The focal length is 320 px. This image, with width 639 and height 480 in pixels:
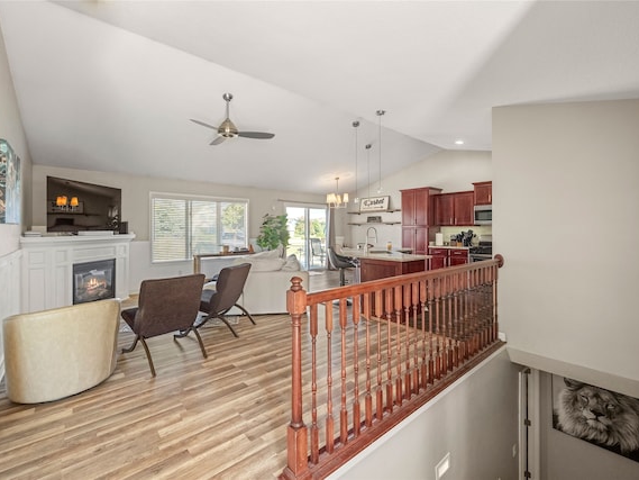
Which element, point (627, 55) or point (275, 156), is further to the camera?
point (275, 156)

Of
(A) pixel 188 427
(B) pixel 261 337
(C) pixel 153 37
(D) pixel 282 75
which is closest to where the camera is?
(A) pixel 188 427

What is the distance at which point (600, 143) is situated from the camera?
3.05 metres

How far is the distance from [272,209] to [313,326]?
722cm

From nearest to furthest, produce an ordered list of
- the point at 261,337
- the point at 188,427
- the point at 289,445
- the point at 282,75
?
the point at 289,445
the point at 188,427
the point at 282,75
the point at 261,337

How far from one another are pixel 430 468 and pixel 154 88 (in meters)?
5.10

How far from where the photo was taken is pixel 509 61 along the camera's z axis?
2.55 meters

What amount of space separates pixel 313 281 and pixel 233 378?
5.05 m

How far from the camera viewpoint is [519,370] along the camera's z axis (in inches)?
153

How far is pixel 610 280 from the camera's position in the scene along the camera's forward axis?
304 cm

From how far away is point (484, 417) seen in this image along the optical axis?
3277 mm

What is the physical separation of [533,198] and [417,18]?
7.68ft

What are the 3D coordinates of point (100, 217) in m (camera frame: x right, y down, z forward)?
(-3.65, -0.38, 5.17)

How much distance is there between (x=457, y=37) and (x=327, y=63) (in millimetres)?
1019

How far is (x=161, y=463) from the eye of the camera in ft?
5.67

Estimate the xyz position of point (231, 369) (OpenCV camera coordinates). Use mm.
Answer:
(-804, 1178, 2864)

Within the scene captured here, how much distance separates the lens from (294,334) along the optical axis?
1.70 metres

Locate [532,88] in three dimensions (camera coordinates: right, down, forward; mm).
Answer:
(1968, -1403, 2969)

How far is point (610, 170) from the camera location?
3.00 m

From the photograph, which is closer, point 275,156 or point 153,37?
point 153,37

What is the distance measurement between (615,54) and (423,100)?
1.50 metres

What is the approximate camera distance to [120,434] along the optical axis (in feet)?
6.43
